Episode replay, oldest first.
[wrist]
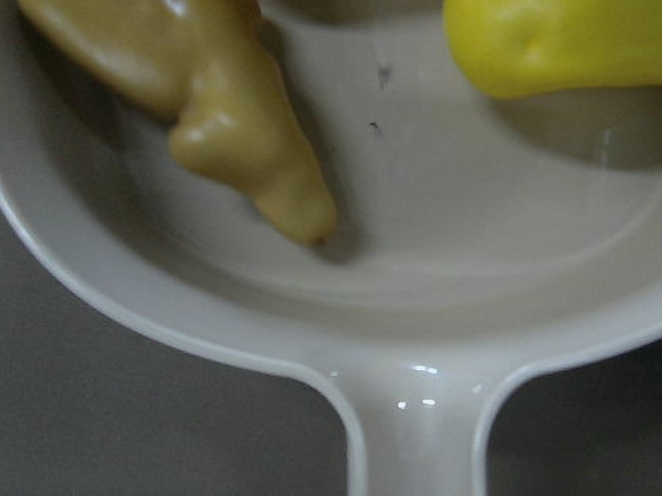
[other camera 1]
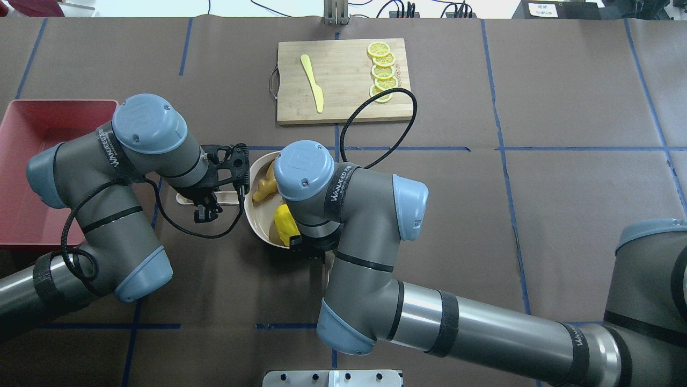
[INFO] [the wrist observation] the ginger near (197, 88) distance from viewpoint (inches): 7
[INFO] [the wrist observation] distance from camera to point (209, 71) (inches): 7
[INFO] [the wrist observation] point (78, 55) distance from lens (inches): 6
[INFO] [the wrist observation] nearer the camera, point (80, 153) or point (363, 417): point (363, 417)
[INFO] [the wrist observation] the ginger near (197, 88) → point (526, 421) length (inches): 6
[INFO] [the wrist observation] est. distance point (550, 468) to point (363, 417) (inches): 4
